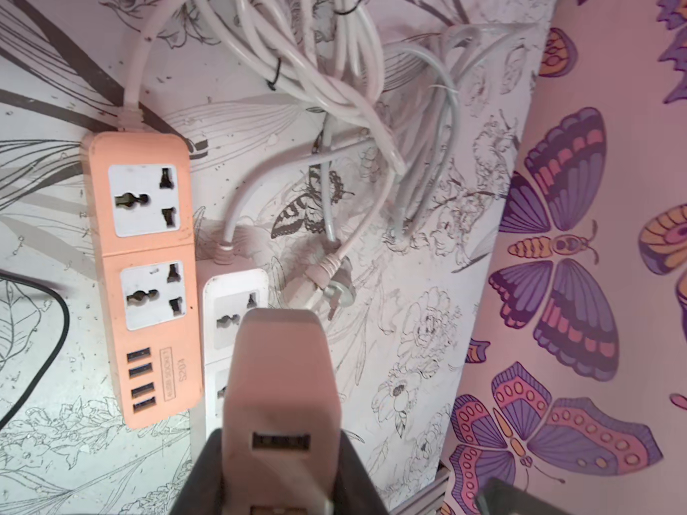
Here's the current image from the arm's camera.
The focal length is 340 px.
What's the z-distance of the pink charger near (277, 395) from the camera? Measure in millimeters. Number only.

69

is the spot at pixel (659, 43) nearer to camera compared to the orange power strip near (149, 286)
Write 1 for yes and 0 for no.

0

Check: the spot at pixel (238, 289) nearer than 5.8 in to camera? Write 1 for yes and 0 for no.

0

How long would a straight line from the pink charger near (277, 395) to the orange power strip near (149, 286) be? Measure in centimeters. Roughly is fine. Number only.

14

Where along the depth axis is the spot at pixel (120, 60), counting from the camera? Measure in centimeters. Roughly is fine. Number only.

16

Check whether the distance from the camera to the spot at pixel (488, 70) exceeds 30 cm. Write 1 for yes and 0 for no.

1

